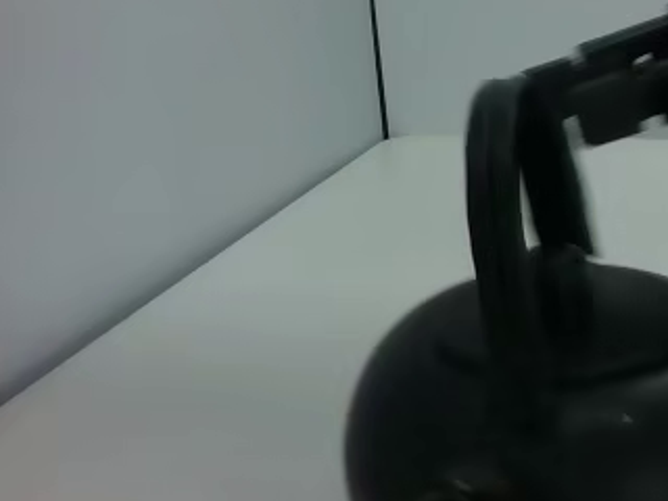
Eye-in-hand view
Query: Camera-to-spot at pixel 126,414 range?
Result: About 54.4 cm
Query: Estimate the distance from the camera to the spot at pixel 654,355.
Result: About 33.7 cm
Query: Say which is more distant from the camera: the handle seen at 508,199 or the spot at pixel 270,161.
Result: The spot at pixel 270,161
